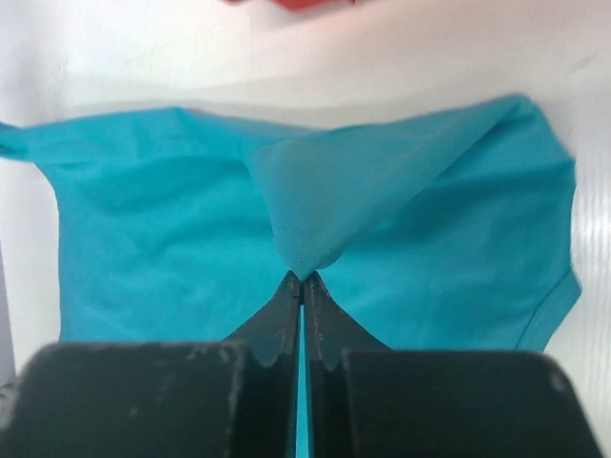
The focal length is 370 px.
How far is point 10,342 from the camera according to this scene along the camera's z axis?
0.677 m

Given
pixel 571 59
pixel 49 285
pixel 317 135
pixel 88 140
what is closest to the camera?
pixel 571 59

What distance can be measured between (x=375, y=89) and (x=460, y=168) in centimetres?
9.3

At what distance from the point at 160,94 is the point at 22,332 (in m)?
0.527

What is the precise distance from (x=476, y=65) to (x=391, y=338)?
0.660 feet

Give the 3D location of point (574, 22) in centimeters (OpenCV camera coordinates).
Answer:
(15.5, -12.5, 21.4)

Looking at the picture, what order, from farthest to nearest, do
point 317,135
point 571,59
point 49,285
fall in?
point 49,285, point 317,135, point 571,59

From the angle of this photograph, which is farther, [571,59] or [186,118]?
[186,118]

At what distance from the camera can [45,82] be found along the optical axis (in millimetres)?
524

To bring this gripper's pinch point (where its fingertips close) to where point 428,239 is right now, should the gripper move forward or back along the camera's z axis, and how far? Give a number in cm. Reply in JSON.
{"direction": "forward", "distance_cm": 10.9}

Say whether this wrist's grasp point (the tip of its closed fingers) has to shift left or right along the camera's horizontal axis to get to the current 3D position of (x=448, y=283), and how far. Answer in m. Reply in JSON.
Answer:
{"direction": "right", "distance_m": 0.098}

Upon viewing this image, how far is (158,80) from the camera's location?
0.402m

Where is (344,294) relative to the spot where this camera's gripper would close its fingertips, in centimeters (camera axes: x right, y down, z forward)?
(2.9, 3.0, 14.6)

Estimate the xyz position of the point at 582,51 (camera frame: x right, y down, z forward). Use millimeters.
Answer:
(159, -107, 212)

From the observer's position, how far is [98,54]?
1.490ft

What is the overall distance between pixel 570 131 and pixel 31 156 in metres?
0.519

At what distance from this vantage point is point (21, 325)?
0.636m

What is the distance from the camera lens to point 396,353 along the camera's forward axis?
3.3 centimetres

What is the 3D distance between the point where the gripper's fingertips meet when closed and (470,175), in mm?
149

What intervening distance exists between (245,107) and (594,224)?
0.935ft

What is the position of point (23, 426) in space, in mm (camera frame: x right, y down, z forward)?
(-23, 15, 29)

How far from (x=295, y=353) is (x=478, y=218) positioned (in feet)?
0.671

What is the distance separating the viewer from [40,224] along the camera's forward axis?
1.837 feet

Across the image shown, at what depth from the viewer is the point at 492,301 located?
245mm

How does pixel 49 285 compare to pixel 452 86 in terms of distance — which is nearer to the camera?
pixel 452 86

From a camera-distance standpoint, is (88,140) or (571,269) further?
(88,140)

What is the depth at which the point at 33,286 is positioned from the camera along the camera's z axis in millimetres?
594
